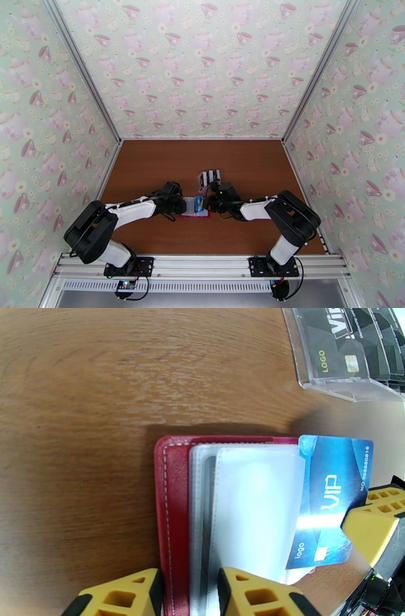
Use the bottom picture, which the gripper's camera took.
How far is it from the fingertips to the wallet seen at (175, 510)?

3.5 cm.

How far is it from the fingertips to the card seen at (331, 491)?

7.8 cm.

